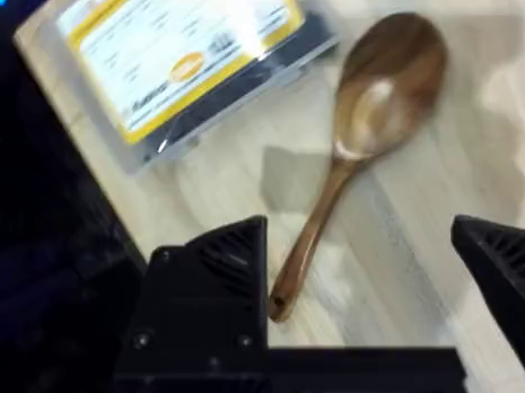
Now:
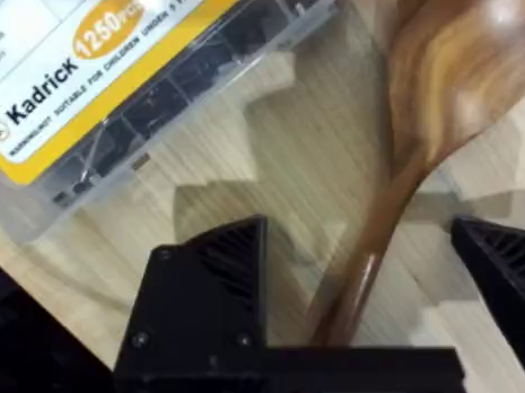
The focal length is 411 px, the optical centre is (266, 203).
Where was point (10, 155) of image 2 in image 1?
[128, 127]
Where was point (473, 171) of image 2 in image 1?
[391, 177]
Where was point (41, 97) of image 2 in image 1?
[149, 99]
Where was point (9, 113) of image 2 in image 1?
[132, 105]
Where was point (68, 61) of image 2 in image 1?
[166, 82]
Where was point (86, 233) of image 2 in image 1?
[158, 183]
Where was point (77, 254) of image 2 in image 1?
[150, 196]
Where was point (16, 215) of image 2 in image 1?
[125, 159]
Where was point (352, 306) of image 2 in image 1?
[303, 252]
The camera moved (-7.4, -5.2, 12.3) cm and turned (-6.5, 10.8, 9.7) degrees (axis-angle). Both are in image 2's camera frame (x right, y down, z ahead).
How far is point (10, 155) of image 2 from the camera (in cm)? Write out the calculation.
Same point in image 1: (128, 127)
Lens distortion: small
Without the rotation = (128, 127) rotated by (6.5, -10.8, -9.7) degrees = (13, 103)
Parallax in y = 103 - 155 = -52 px
Pixels from centre = 103 - 203 = -100 px
Depth = (focal length * move down - pixels from centre * move ahead) / parallax = (411 * (-5.2) - (-100) * 12.3) / (-52) = (-2137.2 - (-1230)) / (-52) = -907.2 / (-52) = 17.4 cm
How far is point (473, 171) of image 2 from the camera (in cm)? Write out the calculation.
Same point in image 1: (391, 177)
Lens distortion: small
Without the rotation = (391, 177) rotated by (6.5, -10.8, -9.7) degrees = (302, 118)
Parallax in x = 302 - 473 = -171 px
Pixels from centre = 302 - 266 = 36 px
Depth = (focal length * move right - pixels from centre * move ahead) / parallax = (411 * (-7.4) - 36 * 12.3) / (-171) = (-3041.4 - 442.8) / (-171) = -3484.2 / (-171) = 20.4 cm
